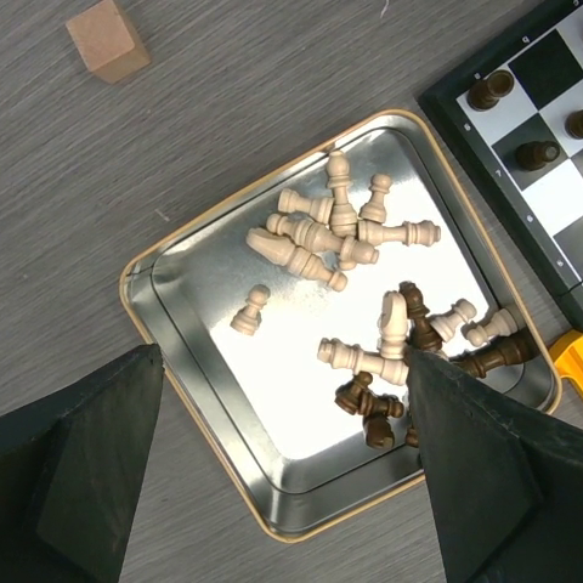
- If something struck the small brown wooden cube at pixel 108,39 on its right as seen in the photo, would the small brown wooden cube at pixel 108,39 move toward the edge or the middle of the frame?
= the edge
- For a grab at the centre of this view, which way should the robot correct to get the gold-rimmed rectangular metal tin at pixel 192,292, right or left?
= left
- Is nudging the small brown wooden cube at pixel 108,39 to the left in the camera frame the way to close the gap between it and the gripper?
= no
